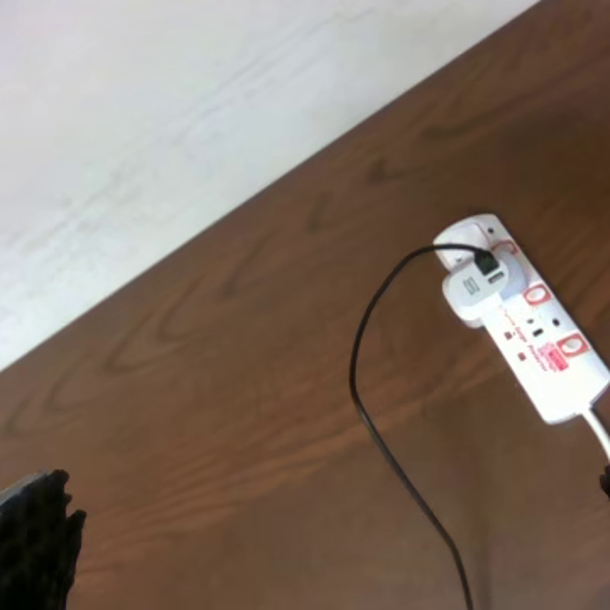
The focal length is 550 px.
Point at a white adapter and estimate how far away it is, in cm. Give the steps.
Pixel: (500, 297)
Endpoints: (506, 358), (567, 312)
Size in the image = √((567 − 506)² + (358 − 312)²) = 76 px
Real size ≈ 6.5 cm
Depth = focal length × real size ÷ size in the image = 550 × 6.5 ÷ 76 = 47.0 cm
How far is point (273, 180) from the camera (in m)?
0.704
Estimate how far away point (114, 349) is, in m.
0.728
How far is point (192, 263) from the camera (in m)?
0.718
